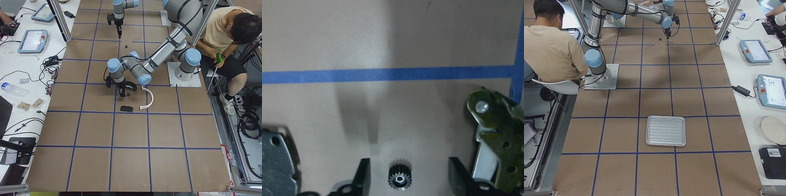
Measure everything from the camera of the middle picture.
Operator: Distance of the curved olive-grey brake shoe at (498, 139) from the gripper fingertips?
Robot: approx. 2.9 in
